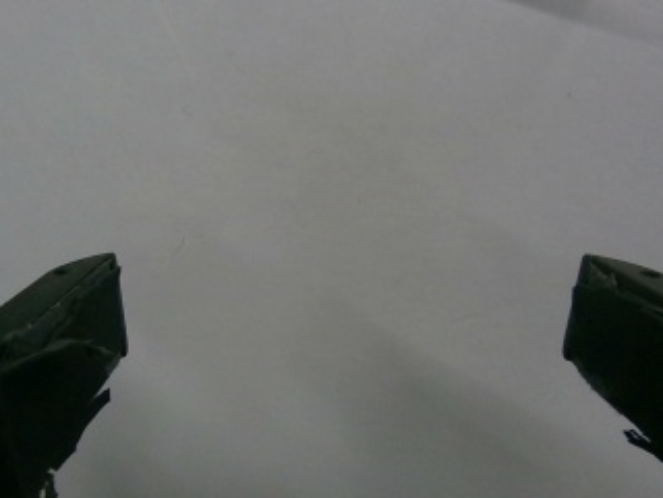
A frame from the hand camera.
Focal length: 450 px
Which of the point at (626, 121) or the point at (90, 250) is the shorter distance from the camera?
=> The point at (90, 250).
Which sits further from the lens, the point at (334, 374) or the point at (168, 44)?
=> The point at (168, 44).
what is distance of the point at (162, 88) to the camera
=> About 19.0 cm.
